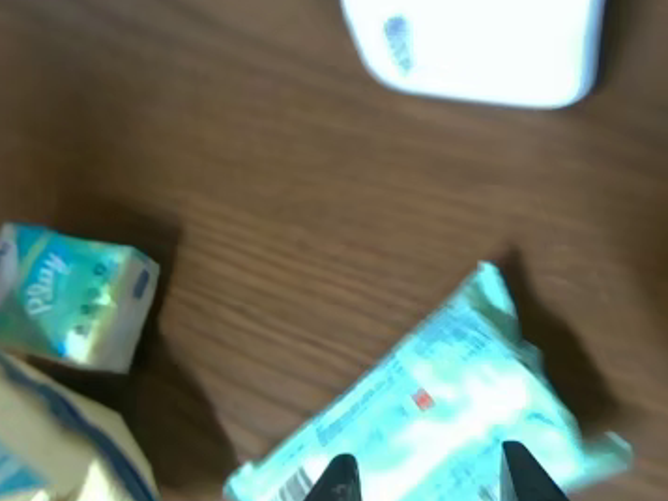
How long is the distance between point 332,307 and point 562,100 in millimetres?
121

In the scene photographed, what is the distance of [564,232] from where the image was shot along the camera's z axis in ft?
0.718

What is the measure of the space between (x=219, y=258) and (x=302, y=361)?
0.061 meters

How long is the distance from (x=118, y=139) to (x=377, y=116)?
0.133 m

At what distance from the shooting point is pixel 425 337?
20.4 cm

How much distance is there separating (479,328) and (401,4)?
11.4cm

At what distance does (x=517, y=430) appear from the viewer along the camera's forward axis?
0.585ft

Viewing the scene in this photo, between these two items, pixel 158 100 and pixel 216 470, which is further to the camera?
pixel 158 100

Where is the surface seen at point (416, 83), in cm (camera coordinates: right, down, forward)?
(3.4, -6.8, 24.7)

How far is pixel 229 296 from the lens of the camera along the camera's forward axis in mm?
267

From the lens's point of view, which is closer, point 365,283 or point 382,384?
point 382,384

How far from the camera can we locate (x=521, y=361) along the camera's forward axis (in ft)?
0.604

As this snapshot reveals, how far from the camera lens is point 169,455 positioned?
0.258m

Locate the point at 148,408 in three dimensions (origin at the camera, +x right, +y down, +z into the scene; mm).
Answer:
(-78, 68, 268)

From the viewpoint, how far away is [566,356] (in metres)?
0.207

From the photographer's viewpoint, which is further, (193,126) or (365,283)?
(193,126)

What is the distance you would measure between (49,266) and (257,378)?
97mm

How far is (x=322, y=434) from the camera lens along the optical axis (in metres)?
0.205

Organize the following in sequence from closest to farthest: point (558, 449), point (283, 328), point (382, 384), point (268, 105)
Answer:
point (558, 449), point (382, 384), point (283, 328), point (268, 105)

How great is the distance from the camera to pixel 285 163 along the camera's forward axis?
274 millimetres

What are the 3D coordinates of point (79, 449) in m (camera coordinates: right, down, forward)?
(-0.088, 0.070, 0.222)

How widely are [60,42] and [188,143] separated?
110mm

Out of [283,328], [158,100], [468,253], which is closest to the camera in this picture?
[468,253]
